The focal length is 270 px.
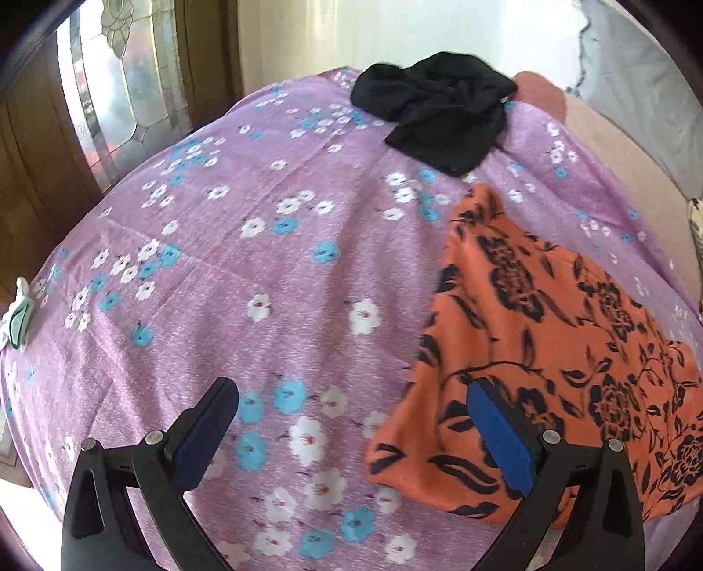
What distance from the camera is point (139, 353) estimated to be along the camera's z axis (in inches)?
5.80

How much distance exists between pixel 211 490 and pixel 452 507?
5.16 inches

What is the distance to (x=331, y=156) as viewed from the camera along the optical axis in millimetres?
303

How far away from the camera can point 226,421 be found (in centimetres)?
9.3

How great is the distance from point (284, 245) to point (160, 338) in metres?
0.12

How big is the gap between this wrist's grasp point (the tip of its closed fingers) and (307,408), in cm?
3.8

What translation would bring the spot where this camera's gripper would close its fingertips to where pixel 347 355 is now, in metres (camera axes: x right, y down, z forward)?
(-0.002, -0.002, 0.037)

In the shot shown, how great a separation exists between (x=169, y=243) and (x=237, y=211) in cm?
7.5

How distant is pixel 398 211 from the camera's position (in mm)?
250

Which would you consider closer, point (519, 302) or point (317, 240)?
point (519, 302)

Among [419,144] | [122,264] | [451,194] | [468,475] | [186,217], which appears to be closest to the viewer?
[468,475]

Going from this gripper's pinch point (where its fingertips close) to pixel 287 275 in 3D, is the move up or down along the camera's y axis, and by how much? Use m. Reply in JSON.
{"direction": "up", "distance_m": 0.055}

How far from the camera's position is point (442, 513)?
116 mm

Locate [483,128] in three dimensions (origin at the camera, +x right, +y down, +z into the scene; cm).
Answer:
(21.3, -28.0, 32.9)

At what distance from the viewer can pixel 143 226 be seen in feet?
0.73

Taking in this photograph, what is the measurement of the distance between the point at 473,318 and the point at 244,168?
0.981ft

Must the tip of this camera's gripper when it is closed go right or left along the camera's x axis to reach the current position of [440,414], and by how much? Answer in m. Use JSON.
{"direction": "right", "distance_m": 0.048}

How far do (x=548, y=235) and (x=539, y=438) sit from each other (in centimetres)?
30.5

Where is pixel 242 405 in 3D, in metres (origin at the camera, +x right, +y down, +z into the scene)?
(-0.063, 0.060, 0.142)

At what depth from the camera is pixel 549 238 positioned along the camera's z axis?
262 millimetres

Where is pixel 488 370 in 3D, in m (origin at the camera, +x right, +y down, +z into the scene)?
(0.082, 0.040, 0.142)

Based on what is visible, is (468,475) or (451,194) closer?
(468,475)

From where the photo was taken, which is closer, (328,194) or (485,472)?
(485,472)

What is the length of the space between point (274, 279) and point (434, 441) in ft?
0.50

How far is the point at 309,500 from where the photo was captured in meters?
0.12

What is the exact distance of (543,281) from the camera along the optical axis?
7.84 inches

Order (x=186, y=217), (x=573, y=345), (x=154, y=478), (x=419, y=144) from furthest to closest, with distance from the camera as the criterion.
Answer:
(x=419, y=144) → (x=186, y=217) → (x=573, y=345) → (x=154, y=478)
